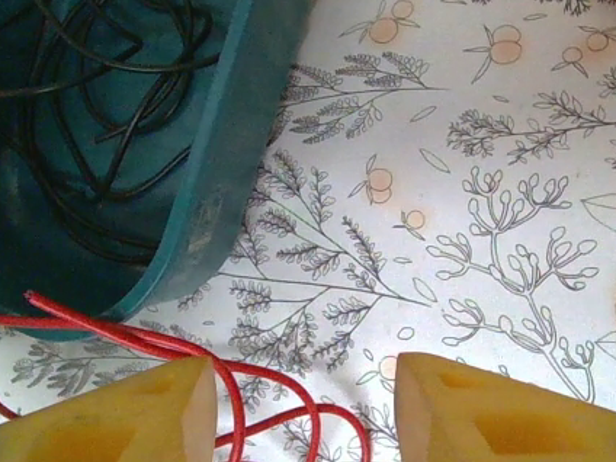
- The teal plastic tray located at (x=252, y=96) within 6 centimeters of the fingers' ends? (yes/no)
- no
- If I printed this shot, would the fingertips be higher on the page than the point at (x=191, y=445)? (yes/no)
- yes
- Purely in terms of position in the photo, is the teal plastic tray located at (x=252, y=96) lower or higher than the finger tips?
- higher
